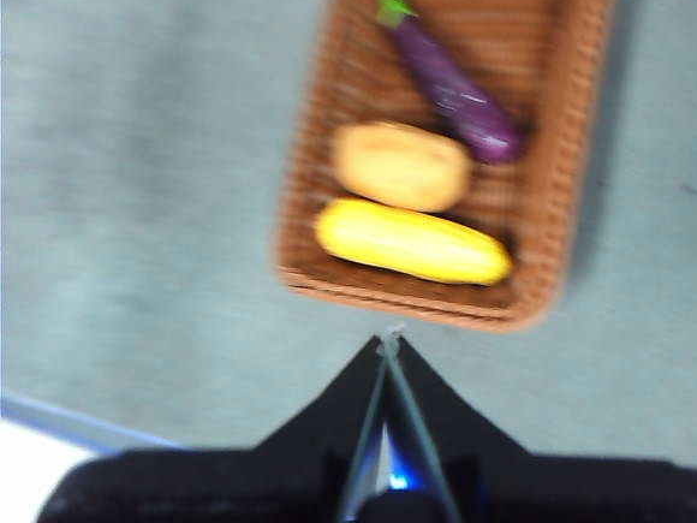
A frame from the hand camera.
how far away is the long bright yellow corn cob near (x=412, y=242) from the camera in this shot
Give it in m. roughly 0.370 meters
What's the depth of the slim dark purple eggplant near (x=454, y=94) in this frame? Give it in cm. roughly 37.1 centimeters
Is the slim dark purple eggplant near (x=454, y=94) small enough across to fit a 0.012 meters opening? no
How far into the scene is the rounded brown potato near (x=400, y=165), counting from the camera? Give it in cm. roughly 36.1 centimeters
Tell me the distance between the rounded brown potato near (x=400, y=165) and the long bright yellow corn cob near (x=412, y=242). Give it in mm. roughly 53 millimeters
